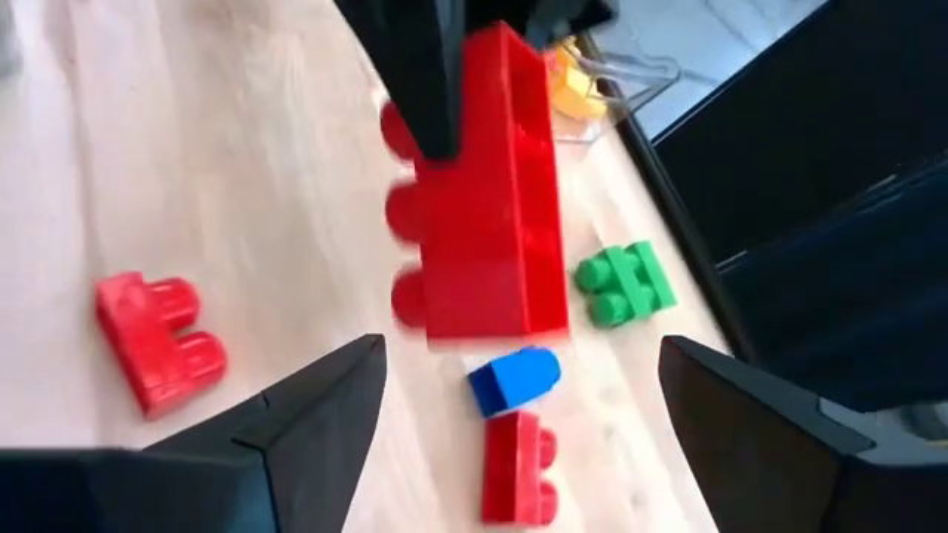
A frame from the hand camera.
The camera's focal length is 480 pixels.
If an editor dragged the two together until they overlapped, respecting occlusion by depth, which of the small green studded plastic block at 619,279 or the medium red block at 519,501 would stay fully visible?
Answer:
the medium red block
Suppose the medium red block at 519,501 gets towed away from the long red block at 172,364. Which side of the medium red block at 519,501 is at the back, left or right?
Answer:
left
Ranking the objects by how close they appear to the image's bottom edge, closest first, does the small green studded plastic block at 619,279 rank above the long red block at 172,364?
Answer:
no
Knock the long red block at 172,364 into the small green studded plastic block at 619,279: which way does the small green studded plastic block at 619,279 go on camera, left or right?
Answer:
right
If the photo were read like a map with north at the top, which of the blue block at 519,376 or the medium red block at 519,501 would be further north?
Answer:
the blue block
